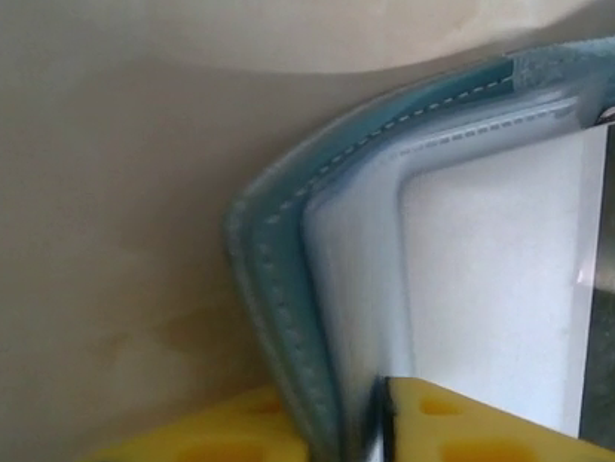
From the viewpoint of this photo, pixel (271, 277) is 70 millimeters away.
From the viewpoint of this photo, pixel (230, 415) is 79 millimeters away.
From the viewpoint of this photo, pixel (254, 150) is 76 millimeters away.
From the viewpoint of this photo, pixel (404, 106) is 79 millimeters away.
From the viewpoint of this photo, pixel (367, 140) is 76 millimeters away.
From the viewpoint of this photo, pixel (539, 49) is 90 millimeters away.
